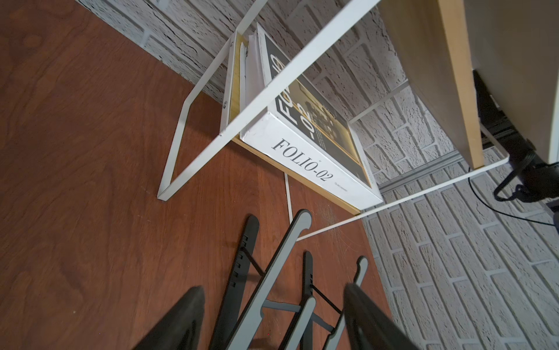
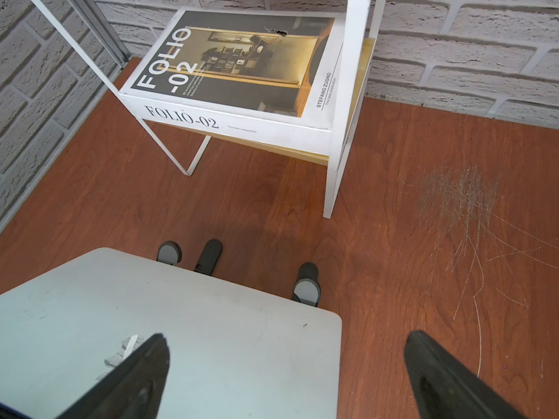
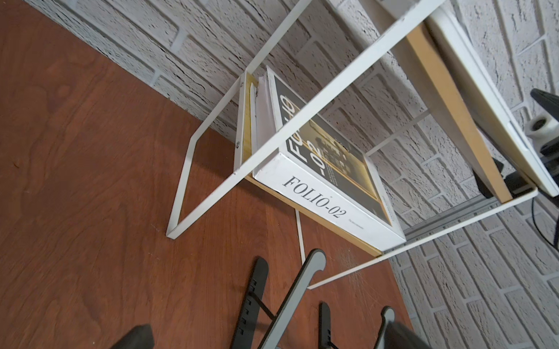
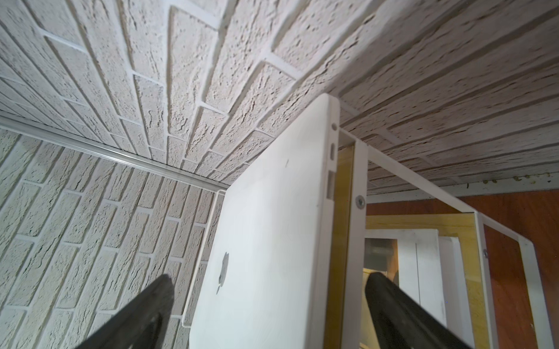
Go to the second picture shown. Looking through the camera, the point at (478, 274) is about 14in away.
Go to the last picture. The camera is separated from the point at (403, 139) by 11in.
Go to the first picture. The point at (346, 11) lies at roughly 4in from the camera.
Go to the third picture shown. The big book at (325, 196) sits 11in from the camera.
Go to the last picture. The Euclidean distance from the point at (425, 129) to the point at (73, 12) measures 16in.
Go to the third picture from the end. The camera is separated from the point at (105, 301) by 10in.
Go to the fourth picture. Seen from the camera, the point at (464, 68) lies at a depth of 7in.
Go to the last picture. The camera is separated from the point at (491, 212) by 13in.
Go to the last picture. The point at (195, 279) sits 27in from the camera.
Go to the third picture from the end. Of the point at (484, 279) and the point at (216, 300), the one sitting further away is the point at (484, 279).
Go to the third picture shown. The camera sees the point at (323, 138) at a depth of 14in.
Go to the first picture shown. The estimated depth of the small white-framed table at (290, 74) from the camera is 6in.
